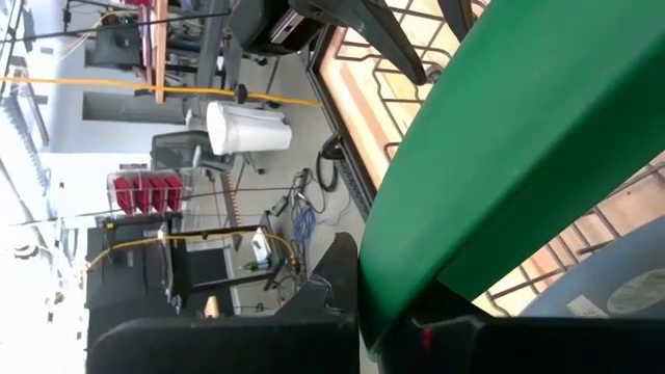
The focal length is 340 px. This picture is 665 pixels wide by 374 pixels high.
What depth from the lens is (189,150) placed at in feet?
11.507

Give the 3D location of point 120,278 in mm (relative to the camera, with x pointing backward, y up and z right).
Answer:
(-2512, -666, -1621)

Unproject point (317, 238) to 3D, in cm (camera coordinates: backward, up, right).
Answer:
(-274.5, -39.0, -14.6)

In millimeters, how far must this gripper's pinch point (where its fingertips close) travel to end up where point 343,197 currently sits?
2289

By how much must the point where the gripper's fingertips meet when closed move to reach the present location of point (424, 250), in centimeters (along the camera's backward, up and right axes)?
(4.6, 0.8, 0.7)

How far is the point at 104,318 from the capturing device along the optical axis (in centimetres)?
242.2

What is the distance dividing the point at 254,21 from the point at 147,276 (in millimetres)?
2890

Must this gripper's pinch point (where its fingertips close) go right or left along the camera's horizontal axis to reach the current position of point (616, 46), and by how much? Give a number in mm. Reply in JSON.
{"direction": "right", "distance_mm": 26}

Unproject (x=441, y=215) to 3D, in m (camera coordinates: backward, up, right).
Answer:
(-0.061, -0.005, 0.019)

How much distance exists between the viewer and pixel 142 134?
474.5 cm

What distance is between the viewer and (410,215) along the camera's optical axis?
2.64 inches

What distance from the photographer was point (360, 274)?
8.1 cm

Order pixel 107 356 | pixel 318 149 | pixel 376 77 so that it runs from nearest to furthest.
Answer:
pixel 107 356
pixel 376 77
pixel 318 149

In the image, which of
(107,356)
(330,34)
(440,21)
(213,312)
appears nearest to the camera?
(107,356)

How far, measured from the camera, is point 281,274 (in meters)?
3.322

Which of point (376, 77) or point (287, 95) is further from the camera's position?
point (287, 95)

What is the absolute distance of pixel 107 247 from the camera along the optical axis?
8.237ft

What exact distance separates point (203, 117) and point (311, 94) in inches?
56.15

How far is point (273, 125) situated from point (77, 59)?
3044 mm

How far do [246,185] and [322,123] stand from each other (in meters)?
2.133

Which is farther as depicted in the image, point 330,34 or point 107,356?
point 330,34

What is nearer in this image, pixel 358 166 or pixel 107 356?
pixel 107 356

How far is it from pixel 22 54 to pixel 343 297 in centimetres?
577.7

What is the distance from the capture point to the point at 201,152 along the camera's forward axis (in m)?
3.423

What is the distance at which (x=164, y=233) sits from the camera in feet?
9.058

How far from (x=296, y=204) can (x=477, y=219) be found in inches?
119.74

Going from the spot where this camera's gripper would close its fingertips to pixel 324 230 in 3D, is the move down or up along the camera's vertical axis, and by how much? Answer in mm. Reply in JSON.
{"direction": "down", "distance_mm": 291}
